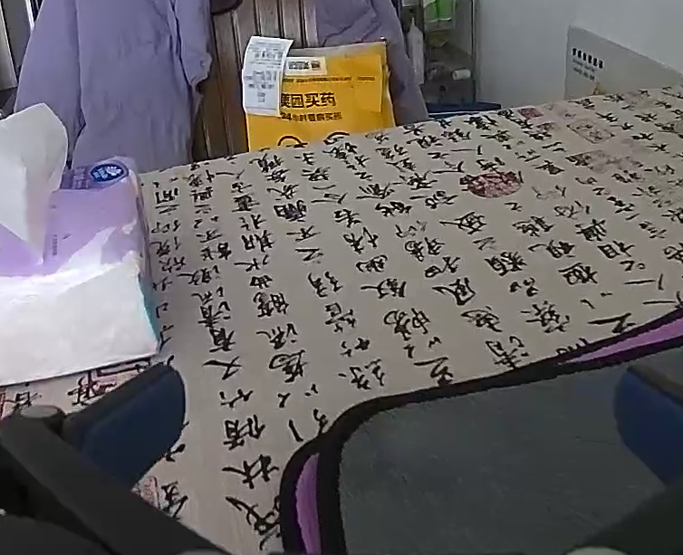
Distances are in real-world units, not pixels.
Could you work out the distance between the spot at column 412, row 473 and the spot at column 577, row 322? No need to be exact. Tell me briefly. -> Straight line: 138 mm.
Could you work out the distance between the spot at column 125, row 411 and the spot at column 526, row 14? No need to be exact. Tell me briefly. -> Straight line: 1788 mm.
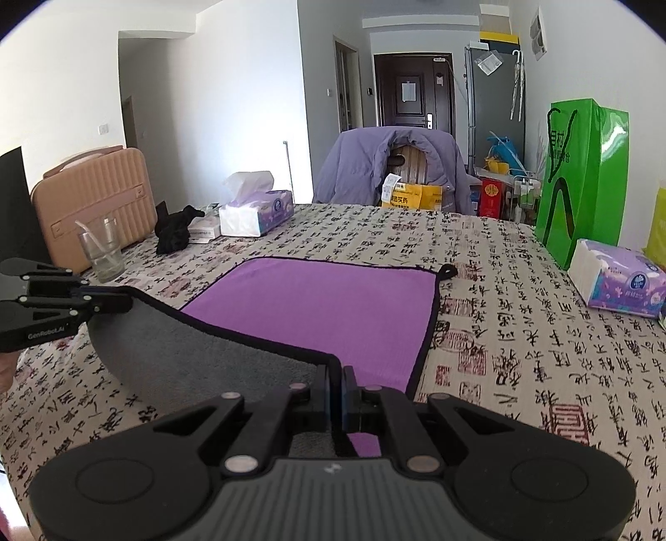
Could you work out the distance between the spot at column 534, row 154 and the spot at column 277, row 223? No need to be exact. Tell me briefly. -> Straight line: 2344 mm.
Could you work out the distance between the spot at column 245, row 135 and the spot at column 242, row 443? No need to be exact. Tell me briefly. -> Straight line: 3371 mm.
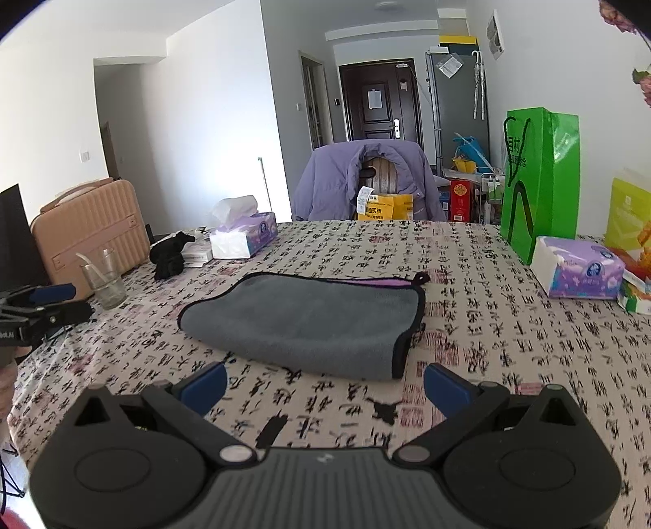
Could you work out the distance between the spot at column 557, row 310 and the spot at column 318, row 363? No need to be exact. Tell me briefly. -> Straight line: 326 mm.
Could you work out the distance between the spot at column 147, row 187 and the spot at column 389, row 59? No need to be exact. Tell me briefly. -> Straight line: 4003 mm.
